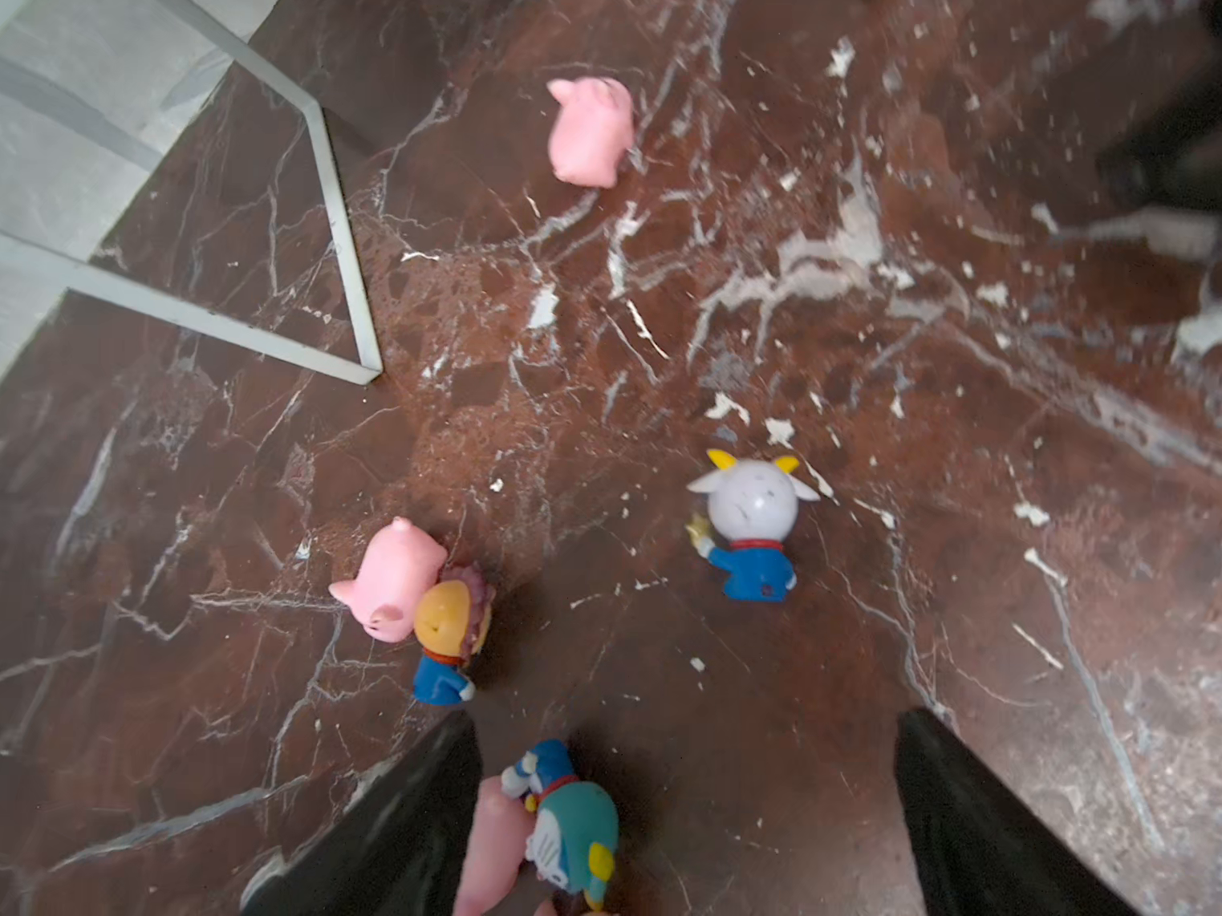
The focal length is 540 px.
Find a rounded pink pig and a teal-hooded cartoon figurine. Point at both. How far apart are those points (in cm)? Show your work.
Rounded pink pig: pixel (590, 139), depth ≈ 23.0 cm
Teal-hooded cartoon figurine: pixel (574, 841), depth ≈ 17.0 cm
Difference in the image plane ≈ 23.7 cm
Depth difference = 23.0 - 17.0 = 6.0 cm
Distance = √(difference in the image plane² + depth difference²) = √(23.7² + 6.0²) = 24.4 cm
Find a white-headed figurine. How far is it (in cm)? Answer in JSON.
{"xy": [750, 489], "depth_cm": 17.4}
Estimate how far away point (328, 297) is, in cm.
31.0
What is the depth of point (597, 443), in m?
0.226
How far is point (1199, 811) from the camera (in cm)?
13.8
